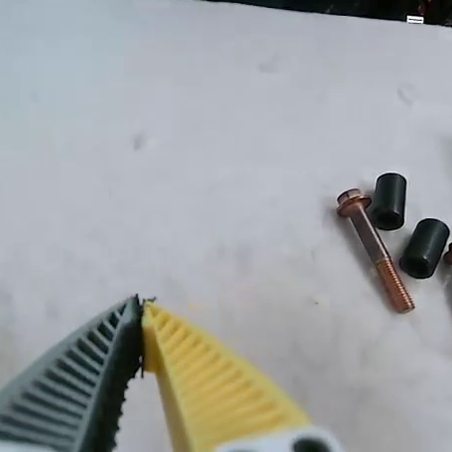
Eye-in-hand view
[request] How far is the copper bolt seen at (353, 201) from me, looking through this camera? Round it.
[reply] 10 inches
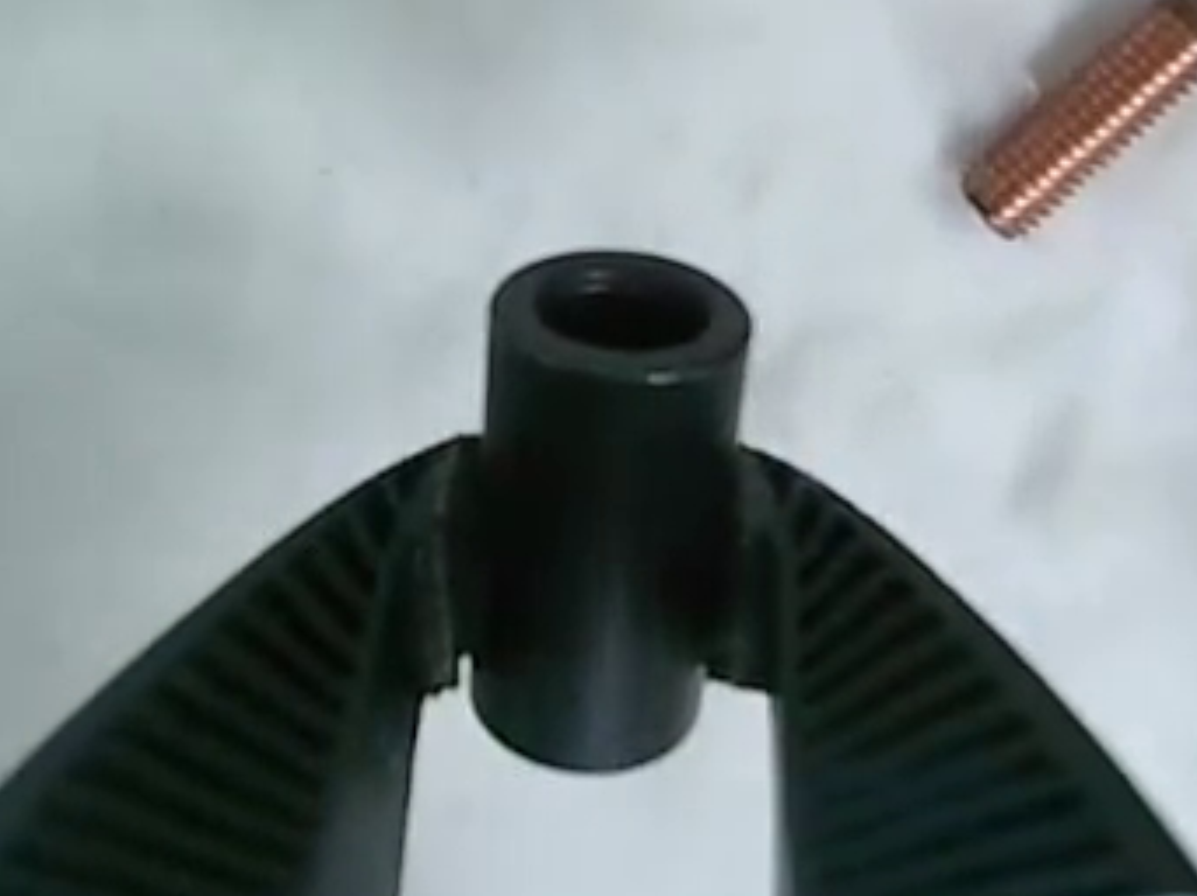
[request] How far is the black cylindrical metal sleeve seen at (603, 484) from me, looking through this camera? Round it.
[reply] 5 inches
